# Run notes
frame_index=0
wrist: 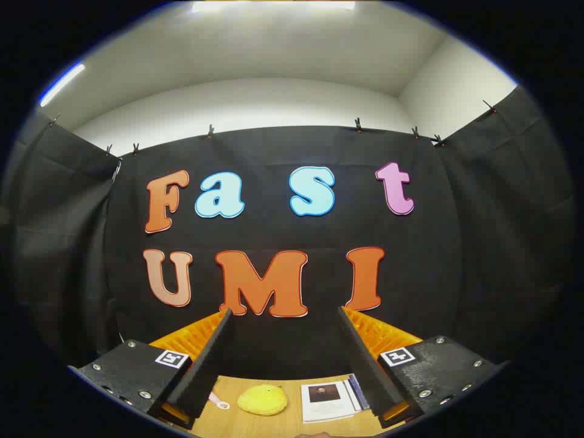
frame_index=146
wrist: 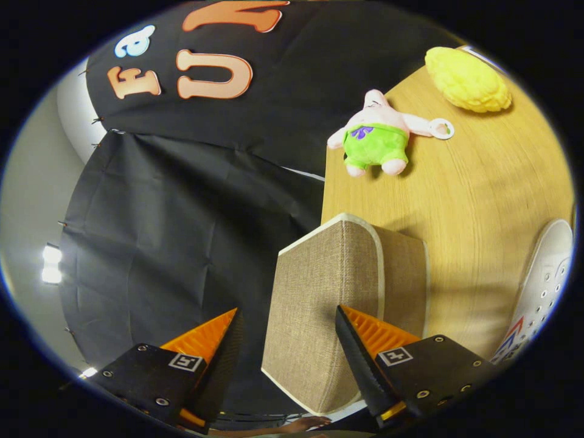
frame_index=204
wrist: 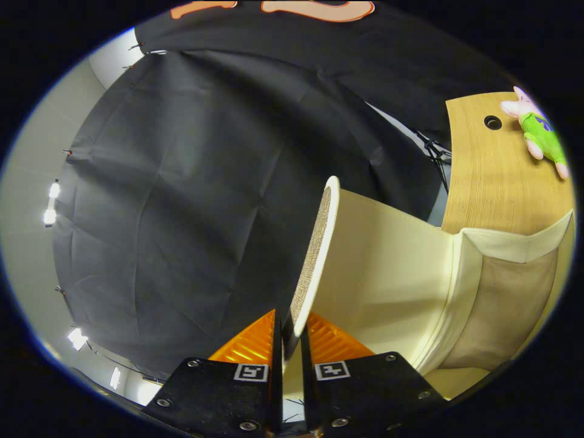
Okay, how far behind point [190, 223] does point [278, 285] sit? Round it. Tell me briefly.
11 cm behind.
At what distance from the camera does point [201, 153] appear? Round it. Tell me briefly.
Close to 58 cm.
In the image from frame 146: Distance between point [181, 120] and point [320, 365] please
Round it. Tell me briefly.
110 cm or so.
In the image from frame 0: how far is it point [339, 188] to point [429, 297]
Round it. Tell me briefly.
The distance is about 74 cm.
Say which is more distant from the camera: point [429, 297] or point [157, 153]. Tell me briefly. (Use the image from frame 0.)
Point [157, 153] is the farther one.
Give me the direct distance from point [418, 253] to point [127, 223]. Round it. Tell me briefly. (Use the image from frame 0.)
150 cm or so.
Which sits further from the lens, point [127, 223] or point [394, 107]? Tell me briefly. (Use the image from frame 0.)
Probably point [394, 107].
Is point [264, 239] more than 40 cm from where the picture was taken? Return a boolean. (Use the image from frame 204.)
true
